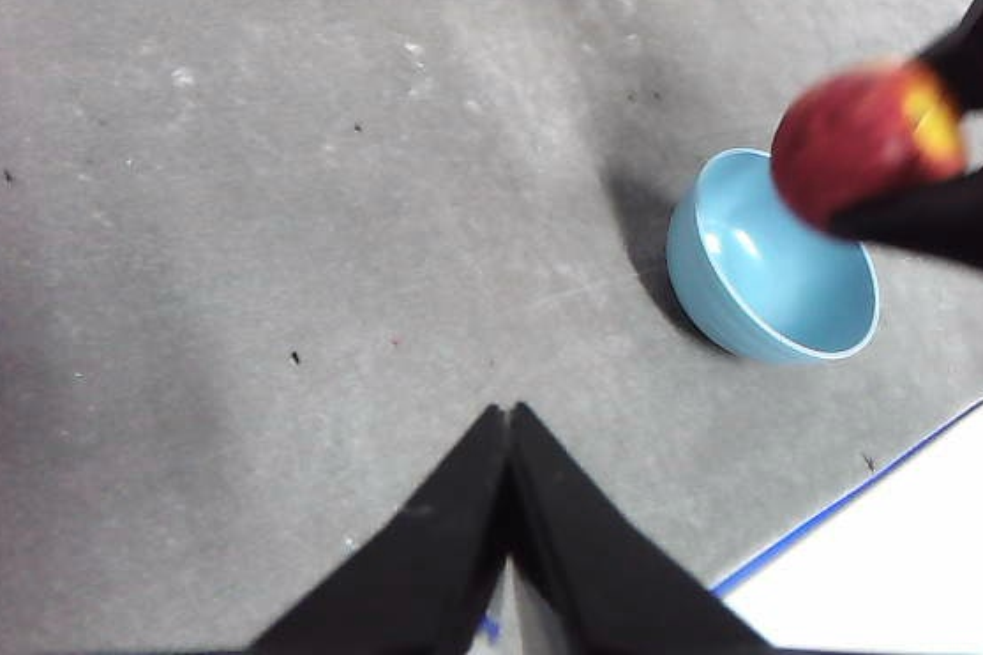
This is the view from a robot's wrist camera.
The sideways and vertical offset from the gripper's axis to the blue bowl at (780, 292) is 155mm right and 123mm down.
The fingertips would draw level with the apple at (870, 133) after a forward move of 181mm.
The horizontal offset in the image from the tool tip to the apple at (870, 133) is 130mm right.
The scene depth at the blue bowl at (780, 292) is 462mm.
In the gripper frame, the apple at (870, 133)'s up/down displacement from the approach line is 2mm up.
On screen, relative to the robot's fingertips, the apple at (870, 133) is higher.
